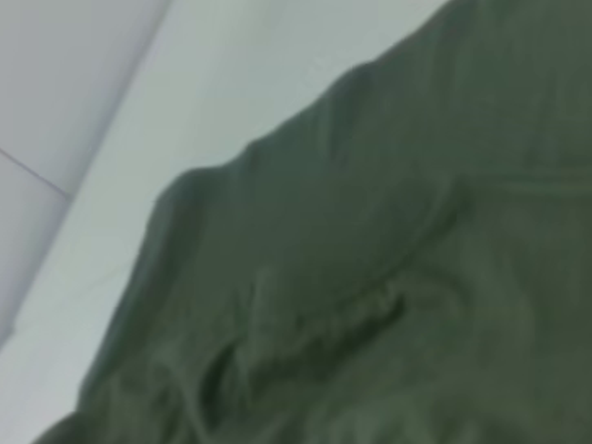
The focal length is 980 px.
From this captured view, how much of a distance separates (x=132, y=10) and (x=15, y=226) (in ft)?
1.093

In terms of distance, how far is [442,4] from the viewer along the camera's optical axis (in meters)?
0.576

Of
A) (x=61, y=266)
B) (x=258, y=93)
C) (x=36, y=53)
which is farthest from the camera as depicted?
(x=36, y=53)

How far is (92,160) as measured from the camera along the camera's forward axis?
115.0cm

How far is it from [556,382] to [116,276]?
1.756 feet

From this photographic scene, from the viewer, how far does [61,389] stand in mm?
745

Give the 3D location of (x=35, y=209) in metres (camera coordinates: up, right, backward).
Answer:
(0.014, -0.289, -1.090)

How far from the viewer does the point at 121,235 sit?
856mm

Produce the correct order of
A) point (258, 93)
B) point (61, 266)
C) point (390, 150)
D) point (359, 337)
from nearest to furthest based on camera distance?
point (359, 337) < point (390, 150) < point (258, 93) < point (61, 266)

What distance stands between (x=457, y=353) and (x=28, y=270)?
0.783m

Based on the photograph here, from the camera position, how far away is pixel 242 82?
819mm

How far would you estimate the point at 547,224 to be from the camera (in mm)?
369

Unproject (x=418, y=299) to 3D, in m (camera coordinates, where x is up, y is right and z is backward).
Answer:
(-0.032, 0.050, -0.406)

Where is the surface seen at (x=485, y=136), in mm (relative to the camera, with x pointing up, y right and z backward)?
(38, 84, -446)

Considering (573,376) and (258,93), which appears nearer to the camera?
(573,376)

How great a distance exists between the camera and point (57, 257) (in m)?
1.007

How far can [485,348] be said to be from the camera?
0.353m

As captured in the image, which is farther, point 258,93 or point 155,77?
point 155,77

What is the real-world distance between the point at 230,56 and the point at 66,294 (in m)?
0.263

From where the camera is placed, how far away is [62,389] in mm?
741

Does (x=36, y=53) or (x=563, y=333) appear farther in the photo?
(x=36, y=53)

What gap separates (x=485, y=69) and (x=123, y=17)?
2.706ft

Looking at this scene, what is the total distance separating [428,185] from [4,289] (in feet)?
2.296
